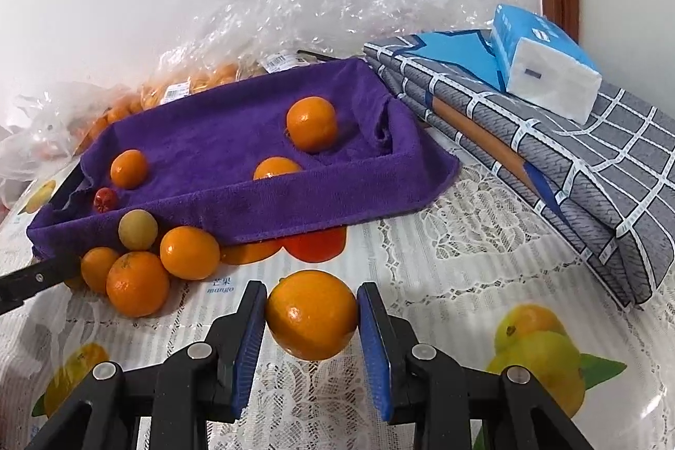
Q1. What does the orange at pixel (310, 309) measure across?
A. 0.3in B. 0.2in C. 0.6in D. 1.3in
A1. D.

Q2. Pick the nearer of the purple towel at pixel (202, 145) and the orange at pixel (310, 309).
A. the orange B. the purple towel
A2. A.

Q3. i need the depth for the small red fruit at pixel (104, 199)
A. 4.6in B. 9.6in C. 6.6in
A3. B.

